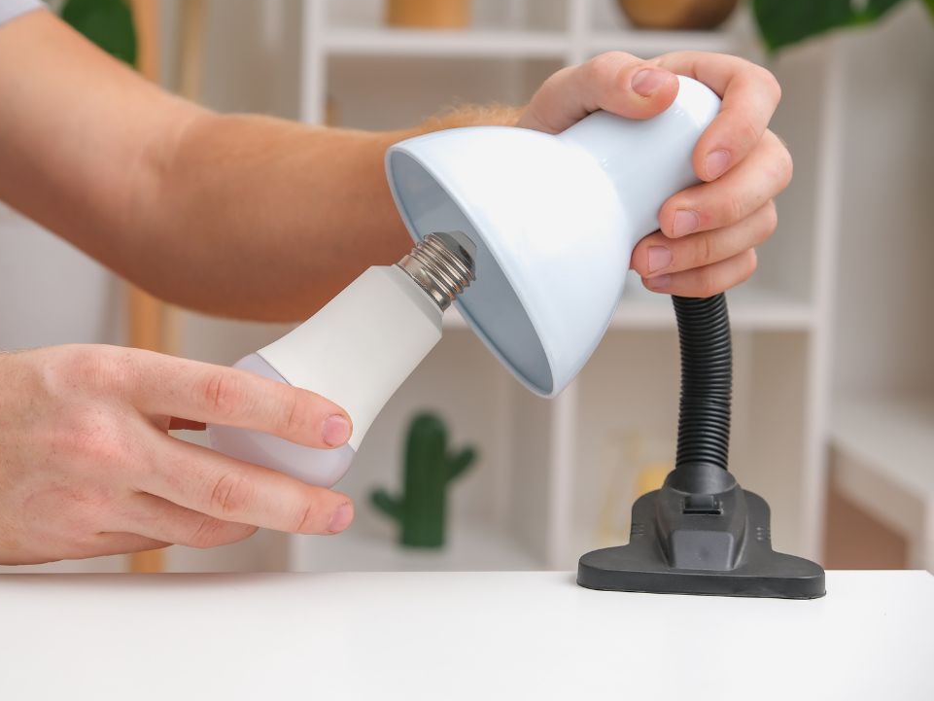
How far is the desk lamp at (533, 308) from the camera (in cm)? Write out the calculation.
Endpoints: (211, 427), (821, 596)
Real size ≈ 26.8 cm
Apparent size = √((821 − 211)² + (596 − 427)²) = 633 px
Focal length ≈ 2400 px
Depth = focal length × real size ÷ apparent size = 2400 × 26.8 ÷ 633 = 101.6 cm
